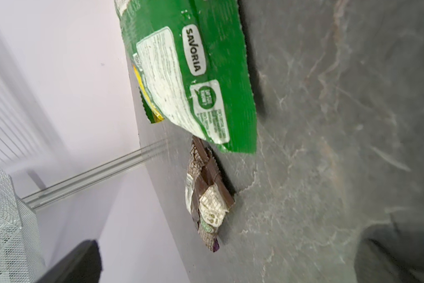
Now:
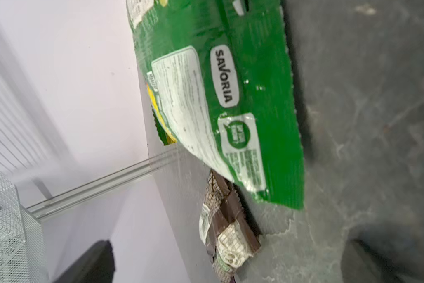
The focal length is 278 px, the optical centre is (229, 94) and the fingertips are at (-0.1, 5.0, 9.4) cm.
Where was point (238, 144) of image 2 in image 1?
[206, 105]
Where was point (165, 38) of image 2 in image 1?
[146, 21]
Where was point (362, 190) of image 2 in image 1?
[297, 132]
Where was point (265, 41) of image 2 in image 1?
[224, 20]
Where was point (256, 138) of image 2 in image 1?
[221, 100]
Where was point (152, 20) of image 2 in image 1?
[135, 6]
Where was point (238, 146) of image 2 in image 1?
[206, 107]
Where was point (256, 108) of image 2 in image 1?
[220, 75]
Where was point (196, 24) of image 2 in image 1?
[170, 8]
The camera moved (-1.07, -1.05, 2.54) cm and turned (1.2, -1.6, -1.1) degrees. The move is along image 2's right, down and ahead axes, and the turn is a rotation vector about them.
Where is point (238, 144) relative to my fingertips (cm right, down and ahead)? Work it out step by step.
Same point in image 1: (206, 105)
Lens distortion: small, but non-square pixels can throw off triangulation
Estimated depth ≈ 10.7 cm
Right of the camera = (x - centre x) * depth / focal length = (238 - 229) * 10.7 / 278 = 0.3 cm
Down from the camera = (y - centre y) * depth / focal length = (144 - 94) * 10.7 / 278 = 1.9 cm
From the fingertips = (right, down, depth) - fingertips = (0.3, 1.9, 10.7) - (-0.1, 5.0, 9.4) = (0.4, -3.1, 1.3) cm
Between the fingers? no
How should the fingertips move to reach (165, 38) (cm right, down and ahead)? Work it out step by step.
Same point in image 1: (146, 21)
Lens distortion: small, but non-square pixels can throw off triangulation
Estimated depth ≈ 12.7 cm
Right of the camera ≈ -2.9 cm
Down from the camera ≈ -2.4 cm
From the fingertips = (right, down, depth) - fingertips = (-2.9, -2.4, 12.7) - (-0.1, 5.0, 9.4) = (-2.8, -7.4, 3.3) cm
Between the fingers? no
